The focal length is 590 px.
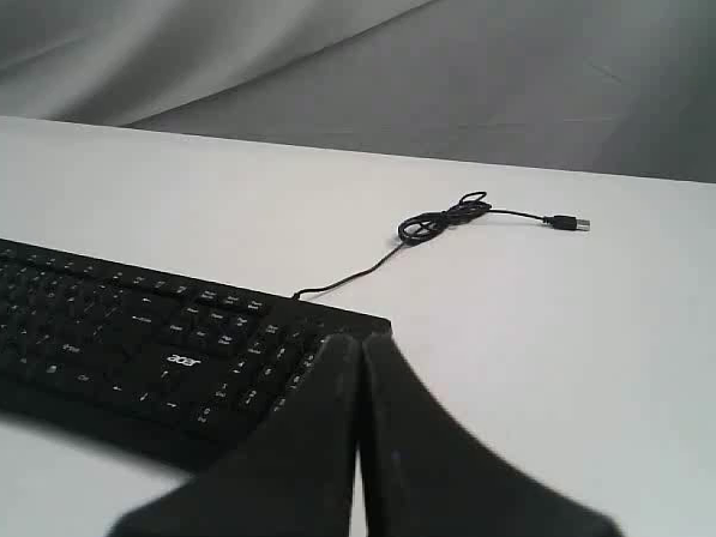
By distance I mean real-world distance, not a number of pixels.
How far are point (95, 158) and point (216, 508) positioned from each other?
716mm

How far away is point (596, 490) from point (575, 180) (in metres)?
0.38

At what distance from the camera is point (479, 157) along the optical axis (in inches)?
37.79

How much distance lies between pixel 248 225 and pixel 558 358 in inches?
11.78

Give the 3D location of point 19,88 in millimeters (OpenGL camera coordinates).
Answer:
(-580, 310, -1005)

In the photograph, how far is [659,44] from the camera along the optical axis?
79.6 centimetres

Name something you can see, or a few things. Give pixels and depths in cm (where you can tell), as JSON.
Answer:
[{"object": "keyboard", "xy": [149, 339], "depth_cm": 39.2}, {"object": "coiled cable", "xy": [441, 221]}]

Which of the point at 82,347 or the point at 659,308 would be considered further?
the point at 659,308

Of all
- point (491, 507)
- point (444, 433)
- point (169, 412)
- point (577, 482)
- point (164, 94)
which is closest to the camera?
point (491, 507)

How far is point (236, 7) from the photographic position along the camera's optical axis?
34.28 inches

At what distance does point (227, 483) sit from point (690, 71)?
3.029 feet

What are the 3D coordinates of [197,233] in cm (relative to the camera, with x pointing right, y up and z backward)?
(-14.8, 3.3, -54.4)

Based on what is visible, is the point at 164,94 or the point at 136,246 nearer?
the point at 136,246

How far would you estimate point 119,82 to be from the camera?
3.180ft

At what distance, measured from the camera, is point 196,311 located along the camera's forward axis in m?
0.42

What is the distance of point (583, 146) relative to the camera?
90.7cm

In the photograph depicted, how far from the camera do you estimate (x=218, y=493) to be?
6.4 centimetres

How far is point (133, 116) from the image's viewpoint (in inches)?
40.03
